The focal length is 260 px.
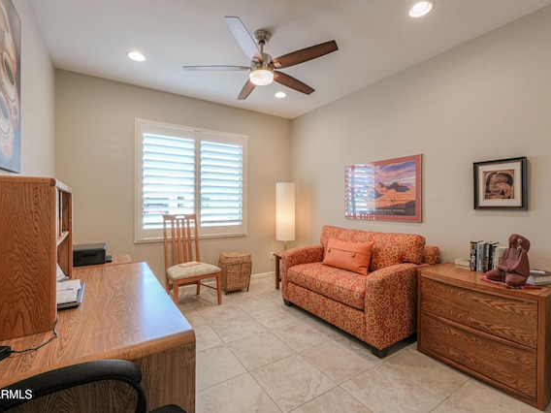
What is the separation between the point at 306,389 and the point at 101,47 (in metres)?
3.50

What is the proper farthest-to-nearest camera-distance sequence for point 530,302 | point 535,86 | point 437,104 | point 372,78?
1. point 372,78
2. point 437,104
3. point 535,86
4. point 530,302

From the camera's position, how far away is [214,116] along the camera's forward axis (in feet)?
12.9

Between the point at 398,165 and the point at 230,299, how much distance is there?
269cm

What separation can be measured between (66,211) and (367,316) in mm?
2444

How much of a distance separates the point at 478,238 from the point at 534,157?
0.78 m

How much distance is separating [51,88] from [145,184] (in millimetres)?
1342

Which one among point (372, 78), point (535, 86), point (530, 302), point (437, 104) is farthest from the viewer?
point (372, 78)

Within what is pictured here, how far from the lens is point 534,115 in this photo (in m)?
2.06

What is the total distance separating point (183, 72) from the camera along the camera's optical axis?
3.00 metres

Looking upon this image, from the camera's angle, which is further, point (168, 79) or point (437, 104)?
point (168, 79)

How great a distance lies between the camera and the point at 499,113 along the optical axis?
2250mm

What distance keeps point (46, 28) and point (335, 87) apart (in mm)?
3006

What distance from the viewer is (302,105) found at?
4034 mm

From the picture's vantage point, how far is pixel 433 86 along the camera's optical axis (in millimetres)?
2692

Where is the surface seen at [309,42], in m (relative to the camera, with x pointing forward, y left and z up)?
(2.44, -0.32, 1.54)

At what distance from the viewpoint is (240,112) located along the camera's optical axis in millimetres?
4167

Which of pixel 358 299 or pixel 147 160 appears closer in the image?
pixel 358 299

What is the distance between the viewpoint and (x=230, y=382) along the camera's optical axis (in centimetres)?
188

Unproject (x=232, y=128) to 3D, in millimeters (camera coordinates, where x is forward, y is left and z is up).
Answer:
(4088, 680, 1228)

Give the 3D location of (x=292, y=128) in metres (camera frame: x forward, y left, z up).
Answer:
(4.71, -0.30, 1.41)

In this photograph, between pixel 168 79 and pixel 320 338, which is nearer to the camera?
pixel 320 338

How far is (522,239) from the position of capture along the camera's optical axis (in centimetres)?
183
